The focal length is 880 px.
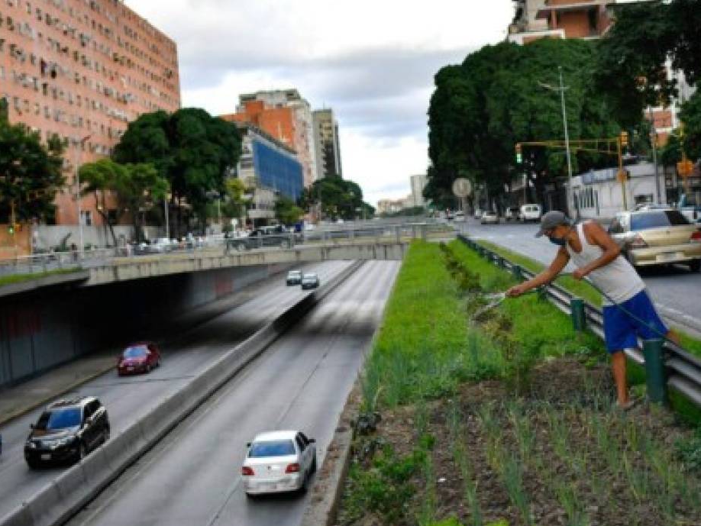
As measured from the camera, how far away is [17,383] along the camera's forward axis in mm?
44889

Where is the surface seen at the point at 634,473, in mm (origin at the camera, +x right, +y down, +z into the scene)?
(2001, 1482, 6285)

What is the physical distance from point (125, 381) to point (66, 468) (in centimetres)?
1801

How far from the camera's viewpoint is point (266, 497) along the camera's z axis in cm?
1988

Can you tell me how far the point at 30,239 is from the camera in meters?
73.9

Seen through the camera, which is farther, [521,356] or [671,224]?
[671,224]

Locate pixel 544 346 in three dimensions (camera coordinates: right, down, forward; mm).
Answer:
(2739, 1183, 12533)

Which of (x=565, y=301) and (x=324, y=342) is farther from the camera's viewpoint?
(x=324, y=342)

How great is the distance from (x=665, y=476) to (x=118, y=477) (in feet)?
66.2

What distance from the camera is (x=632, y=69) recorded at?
154 feet

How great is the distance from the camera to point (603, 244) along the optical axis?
27.2 ft

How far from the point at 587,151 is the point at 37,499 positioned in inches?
2735

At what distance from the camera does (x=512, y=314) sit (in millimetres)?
17273

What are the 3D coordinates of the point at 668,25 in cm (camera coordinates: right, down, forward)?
(1590, -1188, 4423)

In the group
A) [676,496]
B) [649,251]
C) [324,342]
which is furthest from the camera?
[324,342]

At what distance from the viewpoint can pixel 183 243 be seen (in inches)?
2528

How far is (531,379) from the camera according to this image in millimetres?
10061

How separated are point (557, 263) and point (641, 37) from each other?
40.1 meters

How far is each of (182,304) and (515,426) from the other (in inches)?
2686

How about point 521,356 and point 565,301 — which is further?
point 565,301

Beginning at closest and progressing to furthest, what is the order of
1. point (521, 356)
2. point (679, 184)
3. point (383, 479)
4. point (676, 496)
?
point (676, 496)
point (383, 479)
point (521, 356)
point (679, 184)

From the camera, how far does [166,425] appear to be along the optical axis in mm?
29382

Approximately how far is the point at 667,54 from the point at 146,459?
35761 mm
